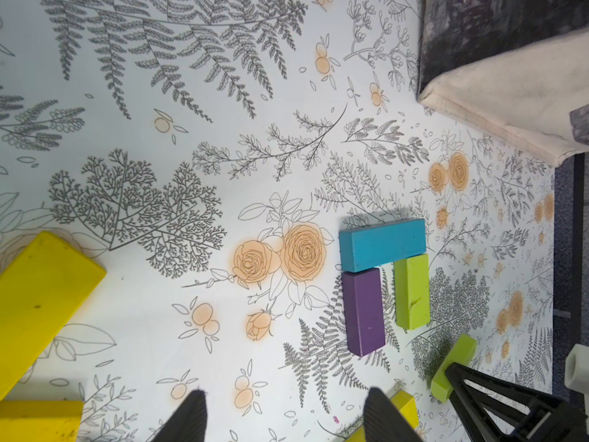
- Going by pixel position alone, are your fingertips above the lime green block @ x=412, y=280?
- no
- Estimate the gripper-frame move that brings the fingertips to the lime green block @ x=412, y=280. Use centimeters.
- 11.4 centimeters to the right; 4.9 centimeters down; 14.2 centimeters forward
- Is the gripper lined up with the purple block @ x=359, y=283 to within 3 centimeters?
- no
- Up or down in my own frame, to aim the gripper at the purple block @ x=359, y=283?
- down
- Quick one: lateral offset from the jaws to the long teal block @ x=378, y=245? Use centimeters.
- 7.7 centimeters to the right
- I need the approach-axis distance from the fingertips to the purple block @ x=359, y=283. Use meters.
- about 0.114 meters
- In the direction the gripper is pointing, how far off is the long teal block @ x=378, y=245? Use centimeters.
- about 13.5 centimeters
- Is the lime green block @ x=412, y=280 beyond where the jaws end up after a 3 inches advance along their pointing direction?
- yes
